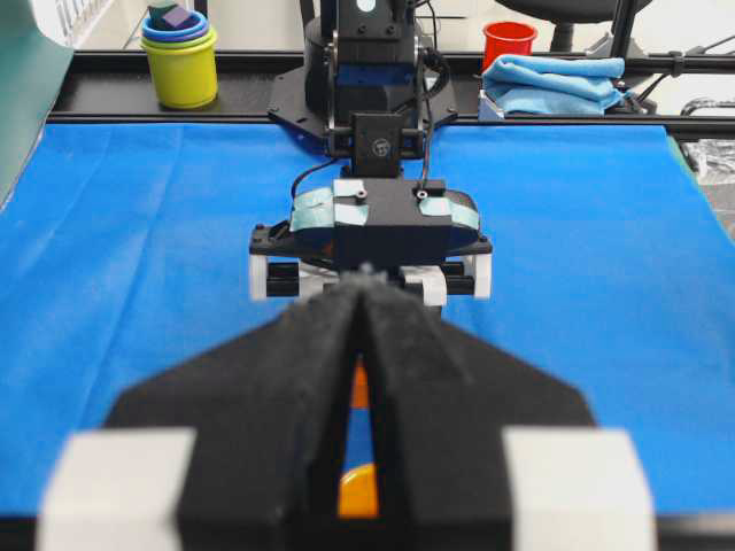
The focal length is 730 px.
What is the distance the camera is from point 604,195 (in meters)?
0.69

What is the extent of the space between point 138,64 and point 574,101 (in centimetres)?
52.5

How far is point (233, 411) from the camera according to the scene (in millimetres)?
64

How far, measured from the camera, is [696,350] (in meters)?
0.53

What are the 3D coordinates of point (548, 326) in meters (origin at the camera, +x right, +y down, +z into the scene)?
(0.145, 0.042, 0.544)

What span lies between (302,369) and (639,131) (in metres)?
0.79

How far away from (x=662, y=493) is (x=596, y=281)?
0.20 m

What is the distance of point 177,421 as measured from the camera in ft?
0.21

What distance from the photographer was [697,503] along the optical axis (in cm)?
43.0

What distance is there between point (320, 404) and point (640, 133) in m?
0.79

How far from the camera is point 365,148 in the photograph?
19.29 inches

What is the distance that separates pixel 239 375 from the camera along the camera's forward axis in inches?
2.83

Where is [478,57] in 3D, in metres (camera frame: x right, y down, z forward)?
(0.158, -0.271, 0.931)

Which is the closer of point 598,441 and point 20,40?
point 598,441

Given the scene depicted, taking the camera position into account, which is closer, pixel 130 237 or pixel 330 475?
pixel 330 475

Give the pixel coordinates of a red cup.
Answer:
(510, 43)

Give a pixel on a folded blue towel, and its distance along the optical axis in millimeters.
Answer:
(554, 82), 826 millimeters

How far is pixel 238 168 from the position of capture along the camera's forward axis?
715 millimetres

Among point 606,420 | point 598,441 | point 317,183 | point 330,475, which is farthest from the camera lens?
point 317,183
